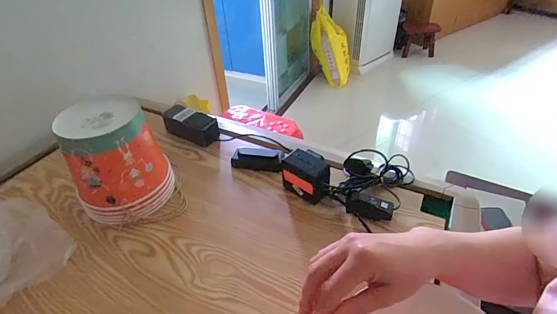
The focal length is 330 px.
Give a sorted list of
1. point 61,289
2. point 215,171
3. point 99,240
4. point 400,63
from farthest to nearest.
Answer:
point 400,63 > point 215,171 > point 99,240 > point 61,289

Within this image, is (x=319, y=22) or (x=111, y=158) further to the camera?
(x=319, y=22)

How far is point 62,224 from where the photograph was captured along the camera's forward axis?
1.793ft

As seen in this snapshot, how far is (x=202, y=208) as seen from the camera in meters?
0.59

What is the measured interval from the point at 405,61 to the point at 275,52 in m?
1.17

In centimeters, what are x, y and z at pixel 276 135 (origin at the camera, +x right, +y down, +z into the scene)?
(-0.5, -4.9, 76.2)

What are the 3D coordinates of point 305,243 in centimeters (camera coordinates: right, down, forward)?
(4.2, 13.7, 53.0)

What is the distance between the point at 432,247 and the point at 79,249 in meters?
0.51

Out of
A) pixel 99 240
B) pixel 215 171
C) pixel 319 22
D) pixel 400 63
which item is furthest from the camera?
pixel 400 63

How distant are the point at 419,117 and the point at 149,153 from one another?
7.664ft

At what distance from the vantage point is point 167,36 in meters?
1.25

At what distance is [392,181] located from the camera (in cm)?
62.0

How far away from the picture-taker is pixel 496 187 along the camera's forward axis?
1.05 metres

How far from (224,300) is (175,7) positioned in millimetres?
1086

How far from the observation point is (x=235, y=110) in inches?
45.01

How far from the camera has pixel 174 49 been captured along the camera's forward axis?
1282 mm

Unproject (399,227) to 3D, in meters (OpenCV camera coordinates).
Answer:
(0.196, 0.114, 0.542)

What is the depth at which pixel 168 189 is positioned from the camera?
2.038ft

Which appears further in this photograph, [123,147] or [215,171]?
[215,171]

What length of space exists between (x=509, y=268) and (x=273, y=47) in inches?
74.19

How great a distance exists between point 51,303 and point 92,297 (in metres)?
0.05

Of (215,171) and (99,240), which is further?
(215,171)

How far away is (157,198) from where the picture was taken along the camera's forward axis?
60.4 centimetres
